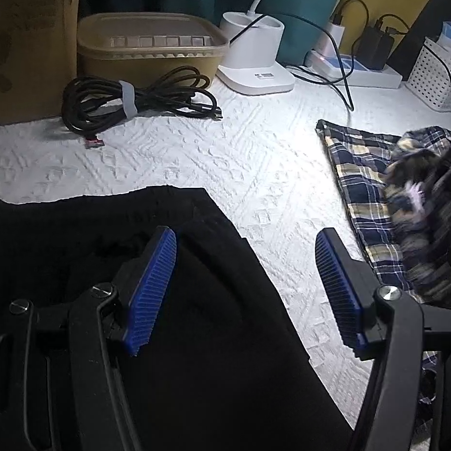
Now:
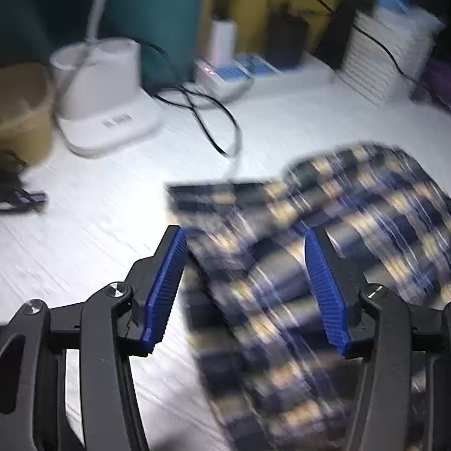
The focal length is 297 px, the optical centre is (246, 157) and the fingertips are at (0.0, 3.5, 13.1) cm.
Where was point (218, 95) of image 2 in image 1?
[328, 76]
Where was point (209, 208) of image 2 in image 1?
[350, 142]
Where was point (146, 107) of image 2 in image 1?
[282, 72]
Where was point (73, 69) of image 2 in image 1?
[242, 27]
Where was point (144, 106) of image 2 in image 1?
[281, 71]
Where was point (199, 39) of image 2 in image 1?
[321, 33]
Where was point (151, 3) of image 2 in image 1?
out of view
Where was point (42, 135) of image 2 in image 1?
[216, 67]
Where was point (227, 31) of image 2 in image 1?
[339, 31]
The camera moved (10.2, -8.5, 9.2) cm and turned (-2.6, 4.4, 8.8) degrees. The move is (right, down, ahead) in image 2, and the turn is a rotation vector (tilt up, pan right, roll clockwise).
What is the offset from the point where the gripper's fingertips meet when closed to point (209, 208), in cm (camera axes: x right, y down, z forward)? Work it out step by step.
In image 1: (350, 142)
Lens distortion: small
Without the rotation = (350, 142) rotated by (2.6, -4.4, -8.8) degrees = (321, 115)
Shift in x = 321 - 209 = 112 px
Pixels from centre = 321 - 246 = 75 px
Depth = (focal length * move right - pixels from centre * move ahead) / shift = (297 * 10.2 - 75 * 9.2) / 112 = (3029.4 - 690) / 112 = 2339.4 / 112 = 20.9 cm
Right of the camera = (x - centre x) * depth / focal length = (209 - 246) * 20.9 / 297 = -2.6 cm
Down from the camera = (y - centre y) * depth / focal length = (208 - 157) * 20.9 / 297 = 3.6 cm
From the fingertips = (right, down, depth) - fingertips = (-2.6, 3.6, 20.9) - (0.0, 3.5, 13.1) = (-2.6, 0.1, 7.8) cm
Would the fingertips close on that exact spot? no
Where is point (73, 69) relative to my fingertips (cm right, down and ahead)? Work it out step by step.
In image 1: (242, 27)
Lens distortion: too large to triangulate
Estimated depth ~ 22.4 cm
Right of the camera ~ -15.4 cm
Down from the camera ~ -7.8 cm
From the fingertips = (right, down, depth) - fingertips = (-15.4, -7.8, 22.4) - (0.0, 3.5, 13.1) = (-15.4, -11.3, 9.3) cm
Would the fingertips close on that exact spot? no
